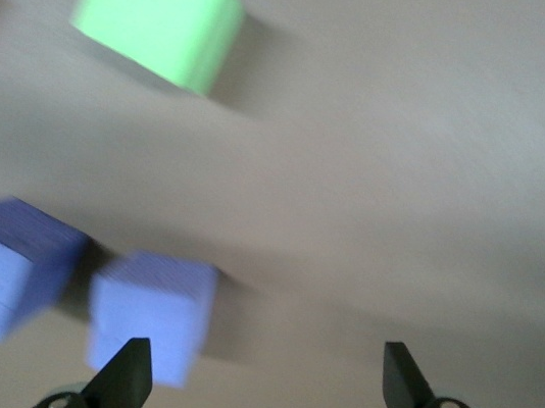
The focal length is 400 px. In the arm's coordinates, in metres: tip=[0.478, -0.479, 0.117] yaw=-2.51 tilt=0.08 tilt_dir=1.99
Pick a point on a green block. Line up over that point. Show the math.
Green block: at (170, 16)
Spot straight below the gripper: (281, 270)
Error right in the image ≈ -0.049 m
Error up in the image ≈ 0.155 m
Image right, in the arm's axes = (cos(yaw), sin(yaw)) = (cos(-2.51), sin(-2.51)) = (-0.807, -0.590)
Image up, in the arm's axes = (-sin(yaw), cos(yaw)) = (0.590, -0.807)
Move = error right · image right + error up · image up = -0.049 · (-0.807, -0.590) + 0.155 · (0.590, -0.807) = (0.131, -0.096) m
Target = tip + move = (0.478, -0.479) + (0.131, -0.096) = (0.609, -0.575) m
Length of the move = √(0.131² + (-0.096)²) = 0.162 m
Lined up to begin with (within 0.02 m)? 0.162 ≥ 0.02, so no
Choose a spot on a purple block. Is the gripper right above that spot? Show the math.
Purple block: at (20, 253)
Spot straight below the gripper: (281, 270)
Error right in the image ≈ -0.149 m
Error up in the image ≈ 0.031 m
Image right, in the arm's axes = (cos(yaw), sin(yaw)) = (cos(-2.51), sin(-2.51)) = (-0.807, -0.590)
Image up, in the arm's axes = (-sin(yaw), cos(yaw)) = (0.590, -0.807)
Move = error right · image right + error up · image up = -0.149 · (-0.807, -0.590) + 0.031 · (0.590, -0.807) = (0.139, 0.063) m
Target = tip + move = (0.478, -0.479) + (0.139, 0.063) = (0.617, -0.416) m
Length of the move = √(0.139² + 0.063²) = 0.153 m
Lined up (within 0.02 m)? 0.153 ≥ 0.02, so no
